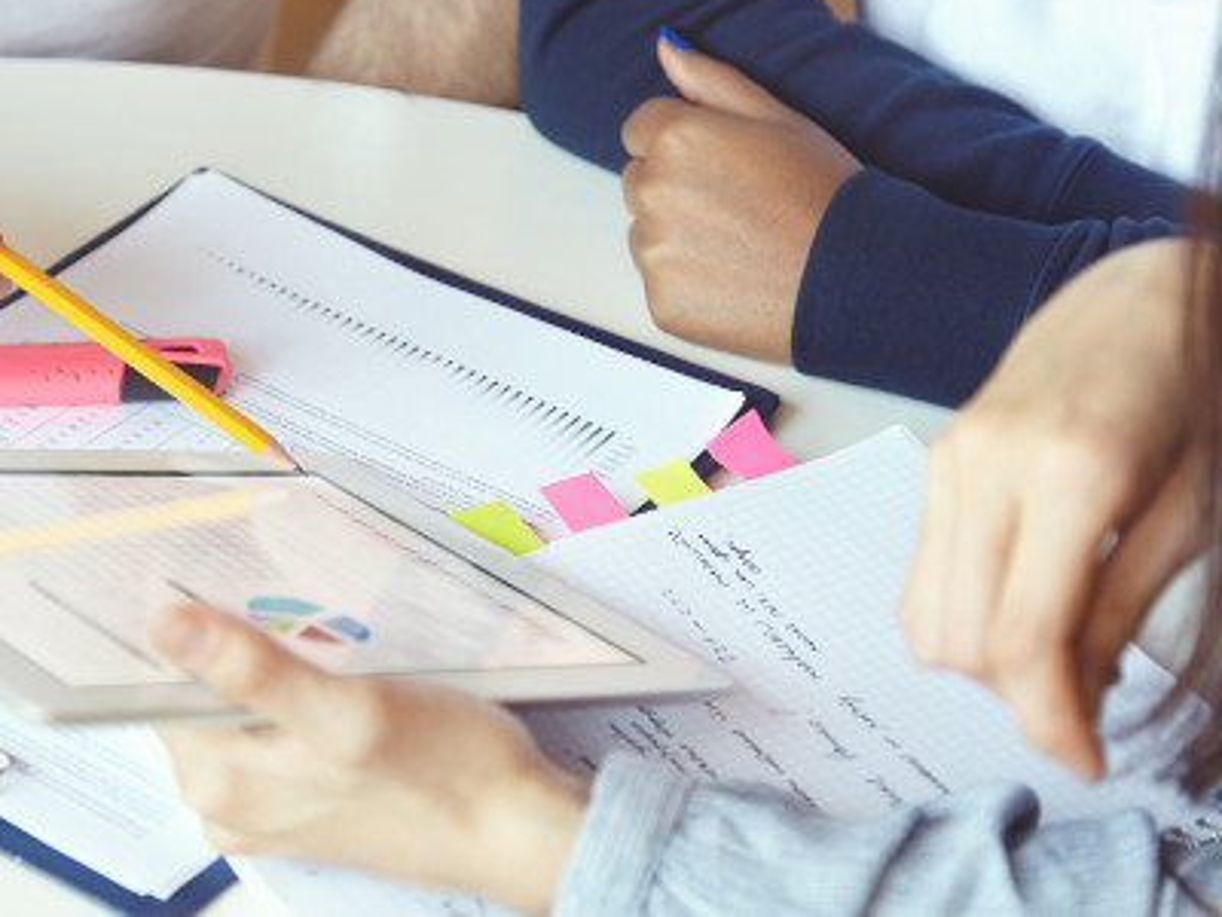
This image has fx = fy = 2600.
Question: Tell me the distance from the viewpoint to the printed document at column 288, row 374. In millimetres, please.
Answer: Approximately 687 mm

